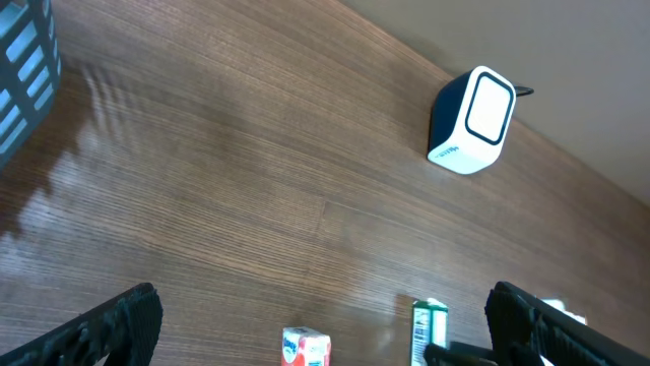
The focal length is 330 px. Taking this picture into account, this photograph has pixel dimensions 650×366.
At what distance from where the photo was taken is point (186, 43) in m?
0.339

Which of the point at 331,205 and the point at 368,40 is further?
the point at 368,40

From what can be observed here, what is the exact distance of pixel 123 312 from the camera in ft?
0.258

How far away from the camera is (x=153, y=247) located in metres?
0.285

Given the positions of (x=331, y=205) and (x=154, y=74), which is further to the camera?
(x=331, y=205)

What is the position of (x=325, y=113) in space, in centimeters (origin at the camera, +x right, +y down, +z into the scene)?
(0.0, -8.6, 40.1)

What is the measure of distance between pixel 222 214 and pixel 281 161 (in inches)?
3.36

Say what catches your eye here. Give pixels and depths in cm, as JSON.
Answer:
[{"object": "scanner", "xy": [469, 121], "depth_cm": 41.9}]

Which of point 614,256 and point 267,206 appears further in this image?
point 614,256

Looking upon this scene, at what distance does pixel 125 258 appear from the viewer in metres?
0.273

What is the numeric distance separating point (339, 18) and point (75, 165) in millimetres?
356

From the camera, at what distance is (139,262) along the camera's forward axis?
277 mm

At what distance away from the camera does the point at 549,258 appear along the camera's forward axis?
551mm

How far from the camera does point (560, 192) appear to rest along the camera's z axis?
24.11 inches

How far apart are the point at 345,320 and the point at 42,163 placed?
311 mm

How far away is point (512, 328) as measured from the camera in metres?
0.083

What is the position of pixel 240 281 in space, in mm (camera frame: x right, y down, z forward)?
(-81, 92, 312)

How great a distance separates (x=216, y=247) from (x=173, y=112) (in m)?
0.137
